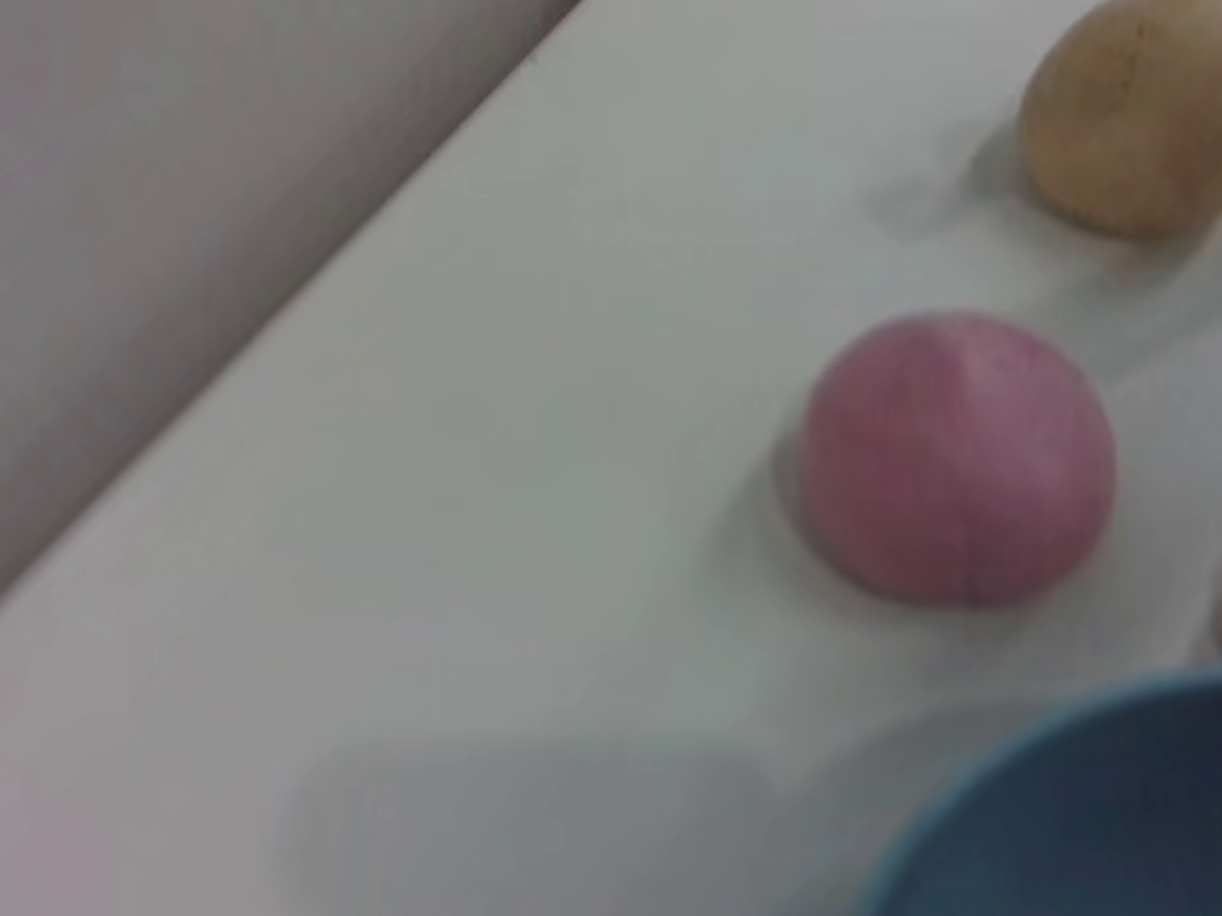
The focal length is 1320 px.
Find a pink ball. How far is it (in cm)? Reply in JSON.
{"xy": [956, 456], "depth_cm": 26.8}
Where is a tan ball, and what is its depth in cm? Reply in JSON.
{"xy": [1136, 109], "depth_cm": 31.2}
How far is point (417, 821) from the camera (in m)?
0.288
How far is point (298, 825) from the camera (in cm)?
29.1
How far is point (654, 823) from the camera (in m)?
0.279
